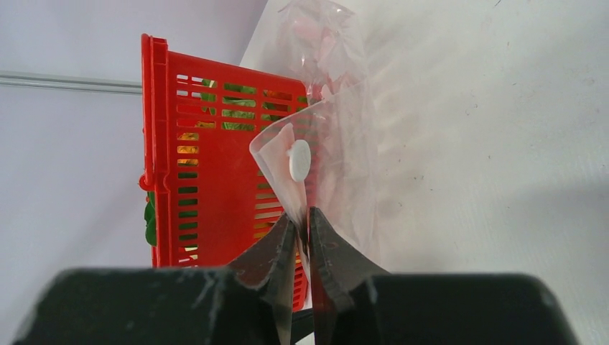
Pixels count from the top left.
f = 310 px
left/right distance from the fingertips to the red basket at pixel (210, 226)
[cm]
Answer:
left: 11.6
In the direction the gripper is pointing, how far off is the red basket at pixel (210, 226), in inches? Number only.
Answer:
4.7
